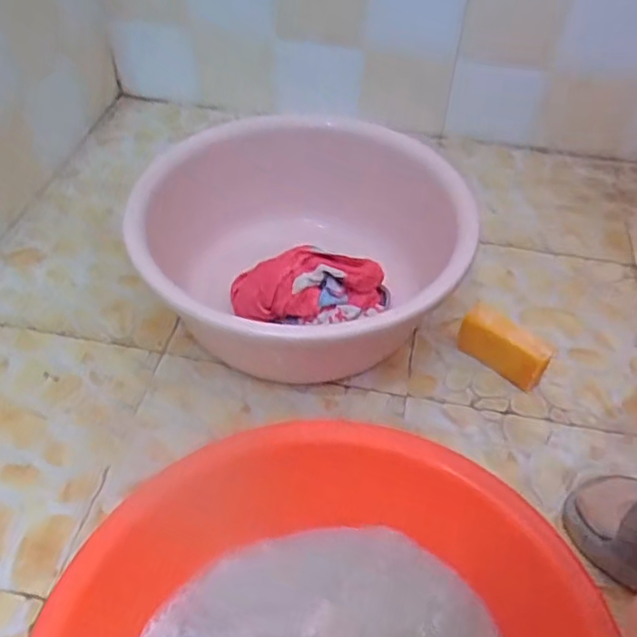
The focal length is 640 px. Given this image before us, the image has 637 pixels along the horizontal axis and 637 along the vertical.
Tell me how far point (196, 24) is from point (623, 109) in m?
0.705

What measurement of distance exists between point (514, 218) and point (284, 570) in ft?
2.024

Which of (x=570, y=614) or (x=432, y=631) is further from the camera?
(x=432, y=631)

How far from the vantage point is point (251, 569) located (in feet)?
1.922

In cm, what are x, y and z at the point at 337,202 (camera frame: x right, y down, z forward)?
(2.6, -16.0, 88.8)

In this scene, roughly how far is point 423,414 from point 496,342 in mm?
120

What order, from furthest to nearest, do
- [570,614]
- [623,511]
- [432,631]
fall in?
[623,511] → [432,631] → [570,614]

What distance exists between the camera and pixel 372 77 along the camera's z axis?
47.46 inches

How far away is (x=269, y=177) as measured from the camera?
85.3 centimetres

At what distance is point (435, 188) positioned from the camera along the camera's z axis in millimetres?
865

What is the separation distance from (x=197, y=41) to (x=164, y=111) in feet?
0.422

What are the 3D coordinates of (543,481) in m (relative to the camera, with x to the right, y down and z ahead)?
(0.238, 0.173, 0.682)

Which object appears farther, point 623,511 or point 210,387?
point 210,387

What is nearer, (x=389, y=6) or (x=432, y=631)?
(x=432, y=631)

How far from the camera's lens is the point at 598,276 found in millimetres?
899

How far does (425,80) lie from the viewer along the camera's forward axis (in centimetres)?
118.6

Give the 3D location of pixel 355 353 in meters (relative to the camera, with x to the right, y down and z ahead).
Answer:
(0.044, 0.042, 0.767)

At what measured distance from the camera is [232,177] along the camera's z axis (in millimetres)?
839

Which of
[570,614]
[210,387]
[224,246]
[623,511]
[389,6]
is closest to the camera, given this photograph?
[570,614]

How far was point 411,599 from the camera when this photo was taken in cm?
56.5

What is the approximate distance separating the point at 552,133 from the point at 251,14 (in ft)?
1.727

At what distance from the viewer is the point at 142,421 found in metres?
0.714

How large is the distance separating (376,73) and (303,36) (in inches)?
6.91
